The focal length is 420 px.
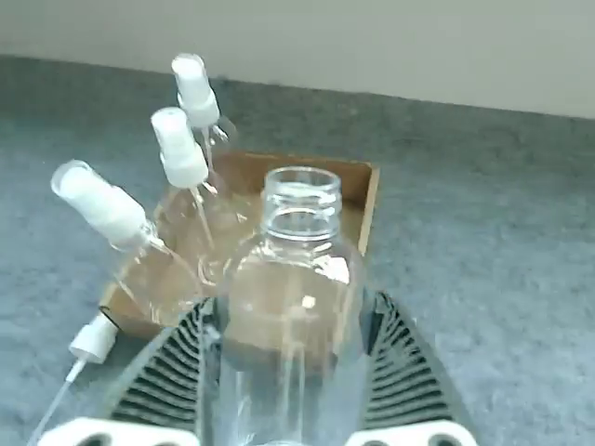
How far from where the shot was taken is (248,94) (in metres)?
0.467

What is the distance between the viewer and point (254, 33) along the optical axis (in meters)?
0.438

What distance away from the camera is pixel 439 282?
30.1 cm

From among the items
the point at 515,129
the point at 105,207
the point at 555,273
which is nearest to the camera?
the point at 105,207

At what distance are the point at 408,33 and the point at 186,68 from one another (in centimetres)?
24.2

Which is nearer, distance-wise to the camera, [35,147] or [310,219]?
[310,219]

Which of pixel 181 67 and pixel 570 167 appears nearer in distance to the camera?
pixel 181 67

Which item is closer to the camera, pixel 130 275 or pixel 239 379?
pixel 239 379

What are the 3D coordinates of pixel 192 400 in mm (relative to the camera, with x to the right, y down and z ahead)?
(-27, 41, 97)

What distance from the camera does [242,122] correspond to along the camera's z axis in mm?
435

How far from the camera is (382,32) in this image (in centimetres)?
40.0

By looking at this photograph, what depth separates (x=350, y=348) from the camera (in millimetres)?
127

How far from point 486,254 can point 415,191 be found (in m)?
0.079

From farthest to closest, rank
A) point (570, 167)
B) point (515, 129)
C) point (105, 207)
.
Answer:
point (515, 129)
point (570, 167)
point (105, 207)

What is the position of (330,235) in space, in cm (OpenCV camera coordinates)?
(0.7, 0.4, 12.4)

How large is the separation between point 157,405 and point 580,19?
418mm

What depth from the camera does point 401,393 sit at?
9.8cm

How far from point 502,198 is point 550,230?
4.4cm

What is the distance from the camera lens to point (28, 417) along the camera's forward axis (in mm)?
256

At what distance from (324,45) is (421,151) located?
0.148 m

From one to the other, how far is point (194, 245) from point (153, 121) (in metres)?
0.135

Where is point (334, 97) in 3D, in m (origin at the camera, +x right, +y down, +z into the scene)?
(0.029, -0.137, 0.453)

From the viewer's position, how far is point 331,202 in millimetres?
124
